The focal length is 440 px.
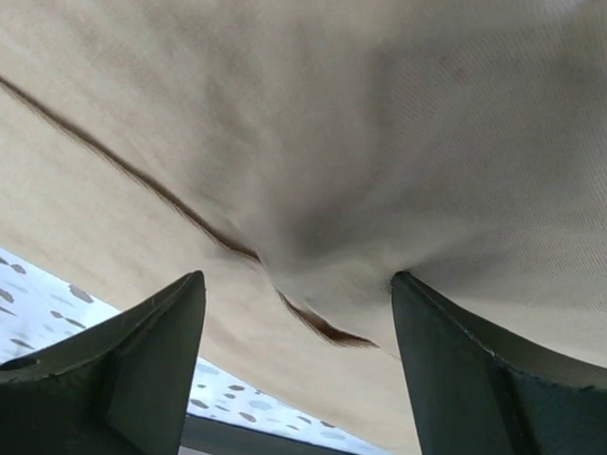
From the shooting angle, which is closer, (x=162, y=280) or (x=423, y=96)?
(x=423, y=96)

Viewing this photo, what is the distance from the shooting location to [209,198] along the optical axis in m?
0.138

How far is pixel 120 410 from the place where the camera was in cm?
7.9

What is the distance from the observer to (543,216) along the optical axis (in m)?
0.107

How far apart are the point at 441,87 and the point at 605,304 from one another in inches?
3.37

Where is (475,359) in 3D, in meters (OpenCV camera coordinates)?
(0.031, 0.024, 0.078)

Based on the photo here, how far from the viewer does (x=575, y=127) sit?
0.288 ft

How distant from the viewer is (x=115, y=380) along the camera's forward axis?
77mm

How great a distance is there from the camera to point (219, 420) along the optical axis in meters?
0.368

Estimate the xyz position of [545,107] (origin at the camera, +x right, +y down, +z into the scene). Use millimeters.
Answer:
(48, -24, 87)

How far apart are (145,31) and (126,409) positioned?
80mm

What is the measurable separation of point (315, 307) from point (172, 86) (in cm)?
9.1

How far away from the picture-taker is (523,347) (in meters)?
0.082

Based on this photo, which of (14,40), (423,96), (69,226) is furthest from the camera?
(69,226)

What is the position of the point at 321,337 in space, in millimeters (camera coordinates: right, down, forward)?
(7, 46, 184)

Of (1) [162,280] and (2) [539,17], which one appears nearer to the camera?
(2) [539,17]

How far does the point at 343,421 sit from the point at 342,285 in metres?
0.162

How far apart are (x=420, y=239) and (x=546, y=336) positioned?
0.205ft

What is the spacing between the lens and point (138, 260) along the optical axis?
0.583ft

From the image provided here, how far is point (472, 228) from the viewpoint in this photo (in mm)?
116

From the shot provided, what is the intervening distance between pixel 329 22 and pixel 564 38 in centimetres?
4.3

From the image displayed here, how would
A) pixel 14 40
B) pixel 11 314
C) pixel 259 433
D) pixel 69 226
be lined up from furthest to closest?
1. pixel 259 433
2. pixel 11 314
3. pixel 69 226
4. pixel 14 40

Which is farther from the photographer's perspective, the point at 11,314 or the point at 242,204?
the point at 11,314
